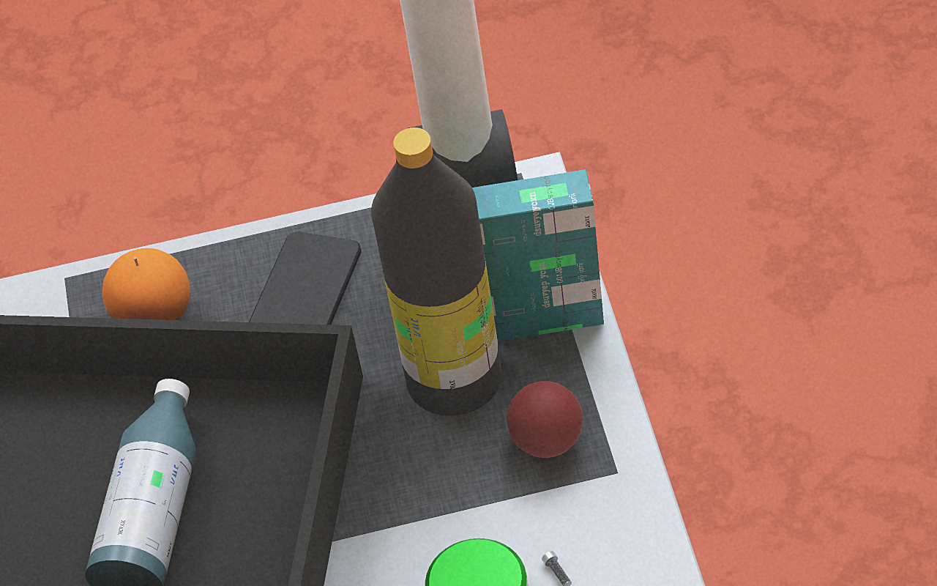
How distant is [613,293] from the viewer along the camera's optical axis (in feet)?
9.594

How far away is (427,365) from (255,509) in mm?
197

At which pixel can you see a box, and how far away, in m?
(541, 254), 1.900 m

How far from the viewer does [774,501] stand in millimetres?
2684

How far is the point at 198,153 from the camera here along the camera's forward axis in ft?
10.420

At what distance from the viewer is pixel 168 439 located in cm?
187.1

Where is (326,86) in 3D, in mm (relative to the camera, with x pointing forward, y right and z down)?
(3239, -213, -311)

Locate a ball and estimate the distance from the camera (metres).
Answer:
[544,419], 1.848 metres

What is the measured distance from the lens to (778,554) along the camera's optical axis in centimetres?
263.5

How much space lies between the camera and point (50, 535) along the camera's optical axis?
1.895 metres

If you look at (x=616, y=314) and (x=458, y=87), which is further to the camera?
(x=616, y=314)

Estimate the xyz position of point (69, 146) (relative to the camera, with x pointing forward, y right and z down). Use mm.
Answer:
(3214, -594, -219)

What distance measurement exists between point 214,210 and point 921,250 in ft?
3.272

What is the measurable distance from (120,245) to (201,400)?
114.1 centimetres

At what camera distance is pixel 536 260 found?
1.905 m

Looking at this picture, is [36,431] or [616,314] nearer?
[36,431]

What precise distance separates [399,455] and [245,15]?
1.581 m

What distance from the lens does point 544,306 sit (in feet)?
6.413

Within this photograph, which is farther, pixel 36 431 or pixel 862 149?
pixel 862 149
